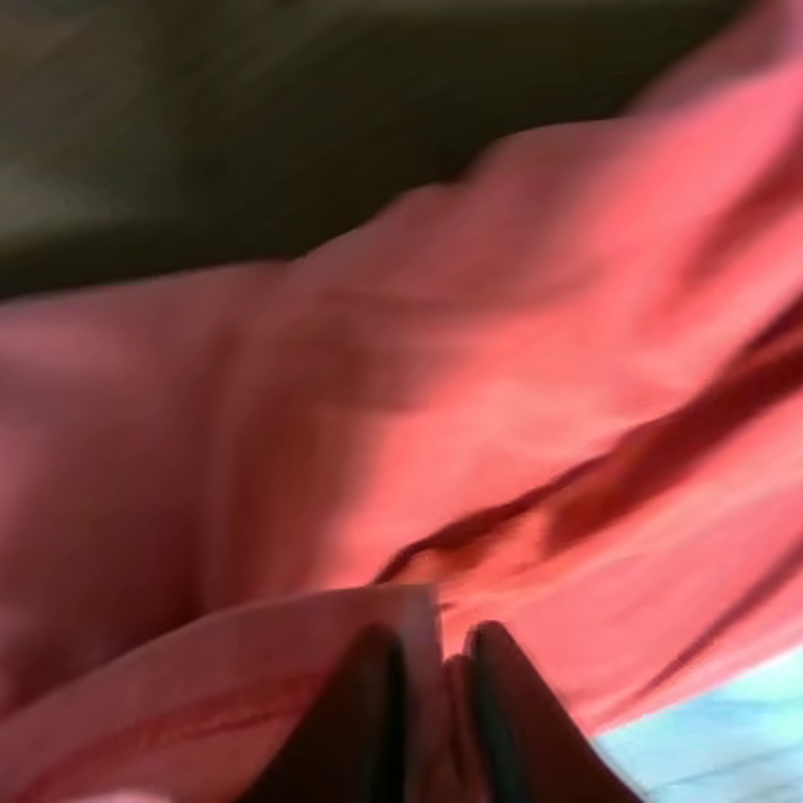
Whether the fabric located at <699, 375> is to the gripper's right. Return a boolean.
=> true
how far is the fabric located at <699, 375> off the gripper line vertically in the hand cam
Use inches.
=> up 0.2
